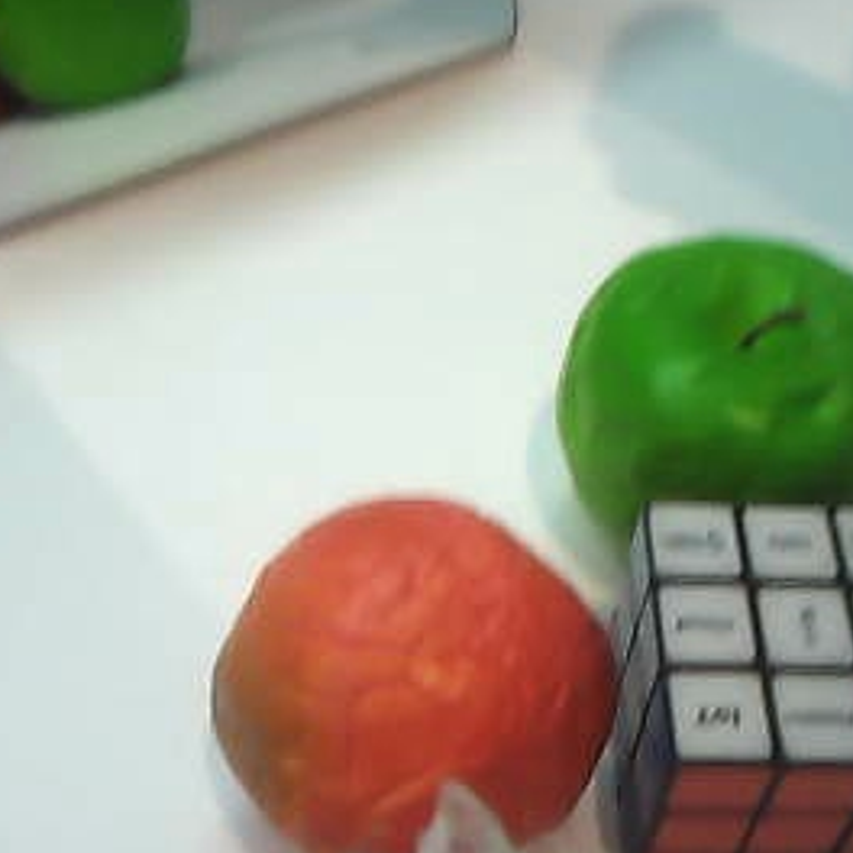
1. Suppose the fingers open to 10 cm. Is the orange fruit seen at (408, 654) narrow enough to slip between them? Answer in JSON.
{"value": true}
2. in the frame, does the green apple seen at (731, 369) sit left or right of the orange fruit seen at (408, 654)? Answer in JSON.
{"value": "right"}
3. Could you work out how the orange fruit seen at (408, 654) must move to reach the cube seen at (796, 728), in terms of the camera's left/right, up/down and forward/back? In centimeters, please. Use signs: + is right and up and forward. Answer in JSON.
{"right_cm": 6.7, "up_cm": -1.6, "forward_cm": 1.3}
4. Direction in the image for moving the orange fruit seen at (408, 654) to the green apple? Answer up or down. Answer in JSON.
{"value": "up"}
